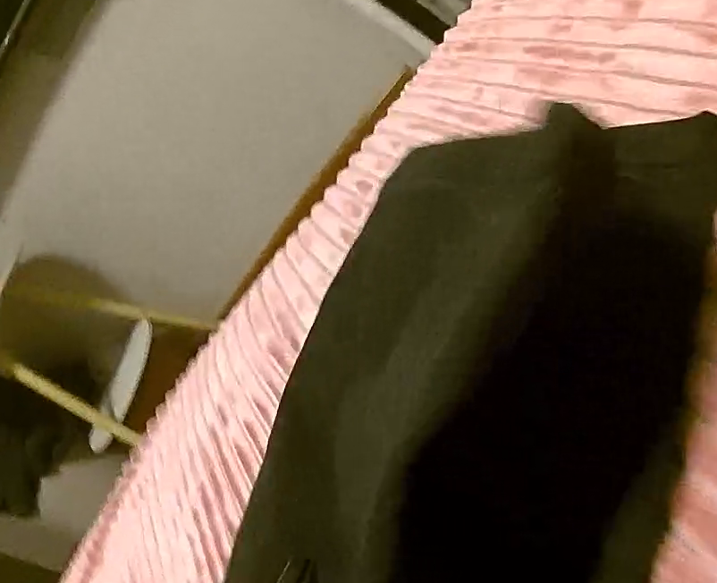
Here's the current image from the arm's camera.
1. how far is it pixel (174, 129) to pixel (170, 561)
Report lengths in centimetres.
152.0cm
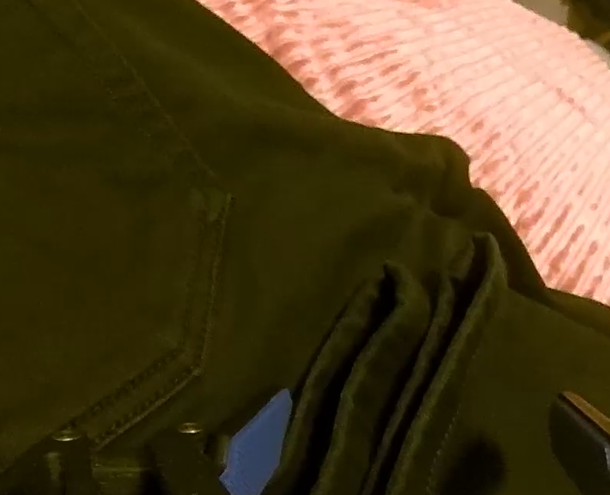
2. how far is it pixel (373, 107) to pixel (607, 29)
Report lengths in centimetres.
166.8cm
